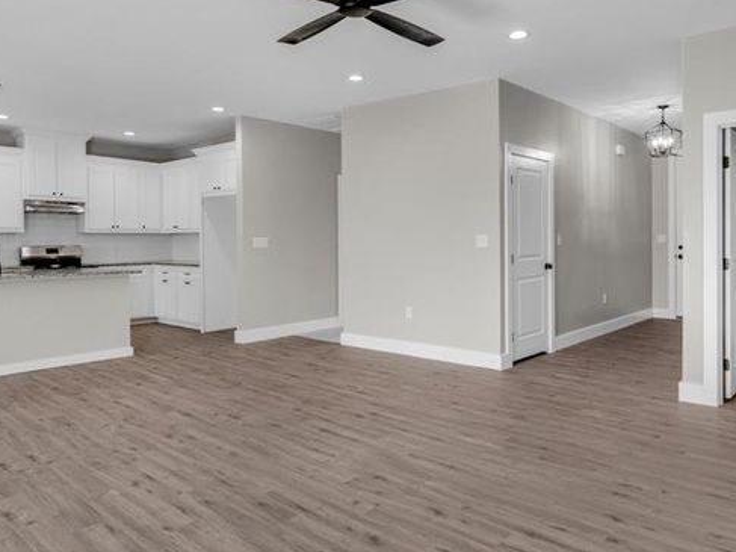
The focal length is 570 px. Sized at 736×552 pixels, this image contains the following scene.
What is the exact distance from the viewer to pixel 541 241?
592 cm

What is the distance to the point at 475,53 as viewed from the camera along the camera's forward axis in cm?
446

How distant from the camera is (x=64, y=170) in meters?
7.95

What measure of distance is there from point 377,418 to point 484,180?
8.16 ft

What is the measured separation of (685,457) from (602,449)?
17.5 inches

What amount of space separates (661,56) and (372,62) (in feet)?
7.96

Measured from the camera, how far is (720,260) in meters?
4.02

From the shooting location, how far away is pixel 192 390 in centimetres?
497

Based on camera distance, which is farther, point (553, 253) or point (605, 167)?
point (605, 167)

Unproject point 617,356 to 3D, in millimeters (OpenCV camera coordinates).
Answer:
(2603, 806, 5855)

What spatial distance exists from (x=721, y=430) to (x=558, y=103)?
151 inches

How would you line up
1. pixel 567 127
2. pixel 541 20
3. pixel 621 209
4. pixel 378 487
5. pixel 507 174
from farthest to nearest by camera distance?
pixel 621 209
pixel 567 127
pixel 507 174
pixel 541 20
pixel 378 487

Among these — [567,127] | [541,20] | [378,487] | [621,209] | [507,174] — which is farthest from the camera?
[621,209]

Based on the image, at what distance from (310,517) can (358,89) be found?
4176mm

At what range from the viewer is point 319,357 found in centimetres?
612

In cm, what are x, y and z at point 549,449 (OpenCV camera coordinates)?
(108, 101, 342)

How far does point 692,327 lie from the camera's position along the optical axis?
4173 millimetres

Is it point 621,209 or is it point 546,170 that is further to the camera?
point 621,209

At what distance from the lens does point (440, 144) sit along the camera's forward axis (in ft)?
18.5

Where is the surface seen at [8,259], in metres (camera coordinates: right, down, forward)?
(-4.76, -0.27, 7.94)

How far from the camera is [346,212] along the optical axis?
6.54m

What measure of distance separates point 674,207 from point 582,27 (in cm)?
559

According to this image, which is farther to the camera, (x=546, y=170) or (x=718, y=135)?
(x=546, y=170)
